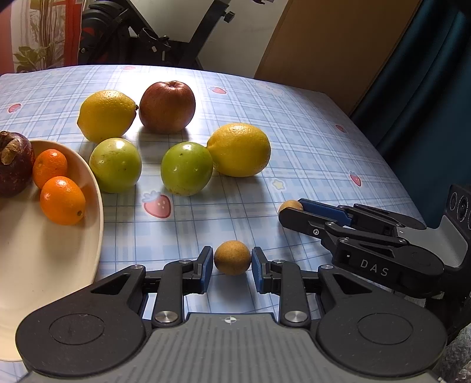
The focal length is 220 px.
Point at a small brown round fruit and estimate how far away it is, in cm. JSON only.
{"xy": [232, 254], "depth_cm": 14.0}
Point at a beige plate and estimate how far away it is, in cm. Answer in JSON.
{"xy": [48, 261], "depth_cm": 11.9}
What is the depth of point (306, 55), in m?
0.47
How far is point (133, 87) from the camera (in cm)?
28.4
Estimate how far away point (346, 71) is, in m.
0.48
